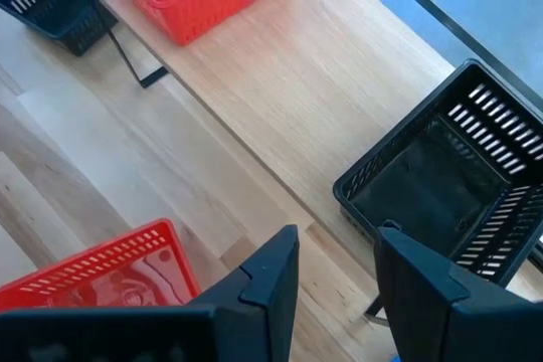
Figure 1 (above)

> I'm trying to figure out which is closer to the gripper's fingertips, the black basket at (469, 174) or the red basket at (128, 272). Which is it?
The black basket.
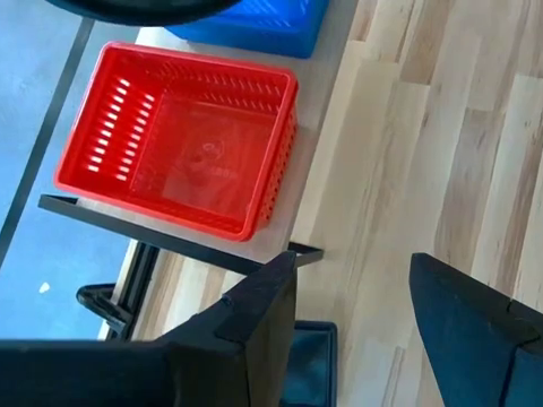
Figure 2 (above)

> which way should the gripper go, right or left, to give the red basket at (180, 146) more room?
Right.
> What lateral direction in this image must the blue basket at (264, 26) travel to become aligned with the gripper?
Right.
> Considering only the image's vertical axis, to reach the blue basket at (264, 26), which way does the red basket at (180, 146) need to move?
Up.
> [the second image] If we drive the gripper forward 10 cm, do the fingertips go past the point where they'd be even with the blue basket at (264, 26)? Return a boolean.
False
